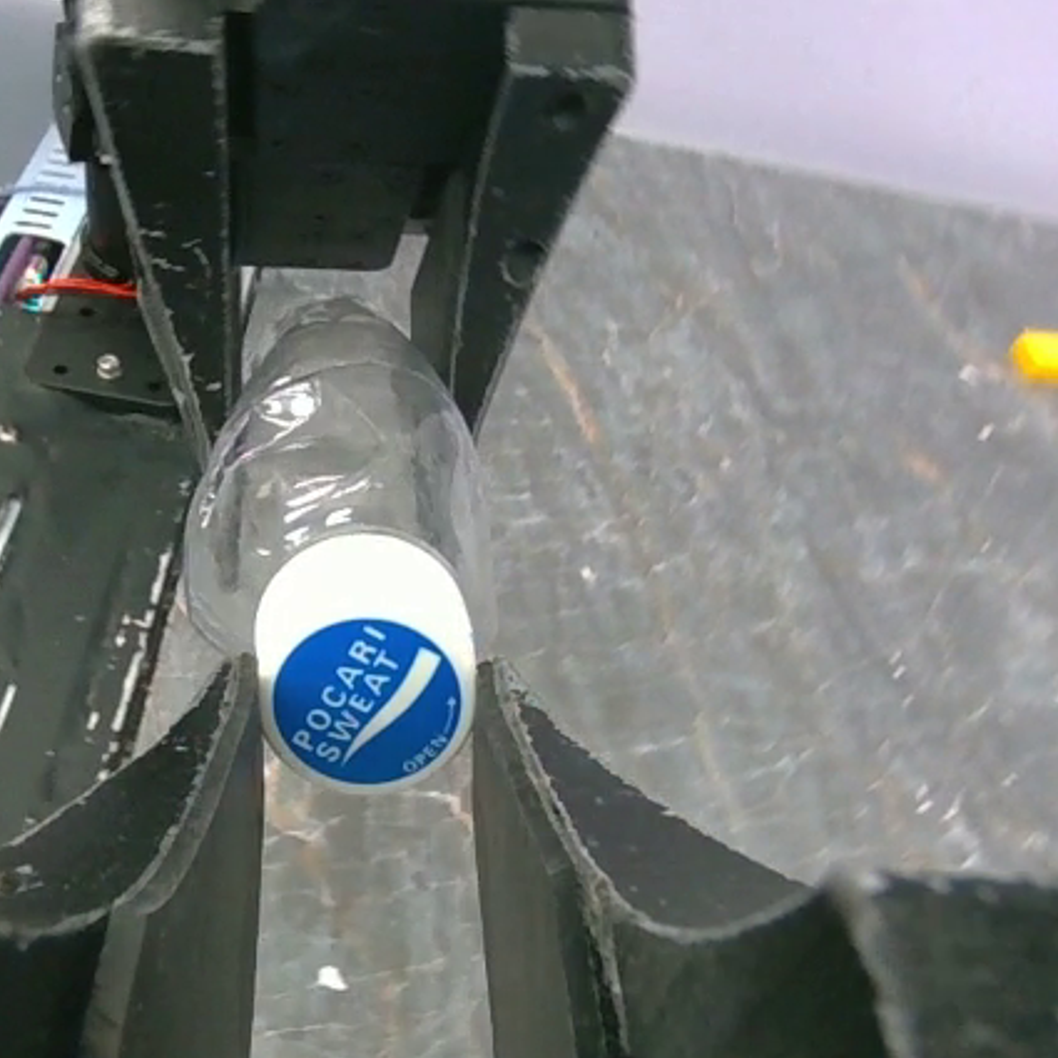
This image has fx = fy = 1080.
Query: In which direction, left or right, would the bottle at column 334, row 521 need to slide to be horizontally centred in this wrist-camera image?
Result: right
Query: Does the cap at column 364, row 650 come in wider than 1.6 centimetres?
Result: yes
